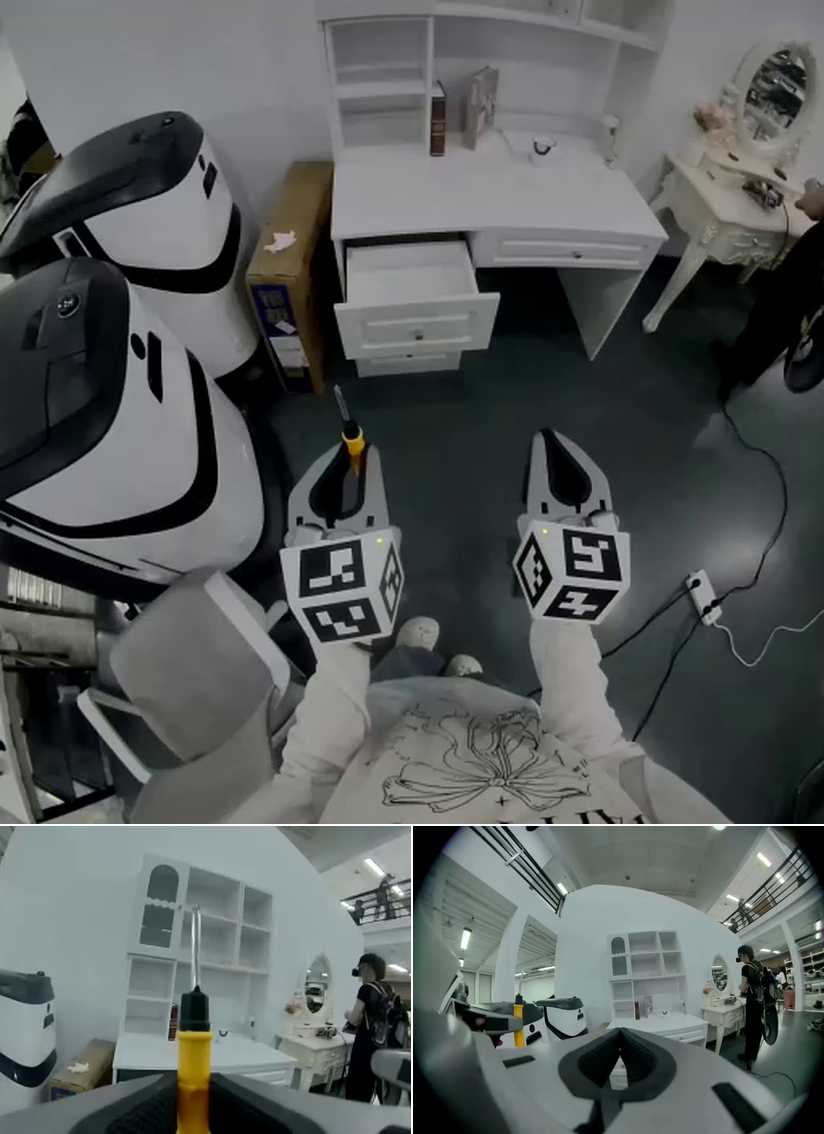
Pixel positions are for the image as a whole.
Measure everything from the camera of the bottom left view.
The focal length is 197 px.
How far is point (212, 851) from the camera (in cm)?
157.9
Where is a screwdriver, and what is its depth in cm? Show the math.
Location: (194, 1092)
Edges: (178, 1046), (210, 1047)
Apparent span = √((210 − 178)² + (1047 − 1046)²) = 32 px
Actual span ≈ 1.7 cm
Depth = focal length × actual span ÷ apparent span = 197 × 1.7 ÷ 32 = 10.5 cm
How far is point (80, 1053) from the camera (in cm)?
98.7
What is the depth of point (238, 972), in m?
1.624
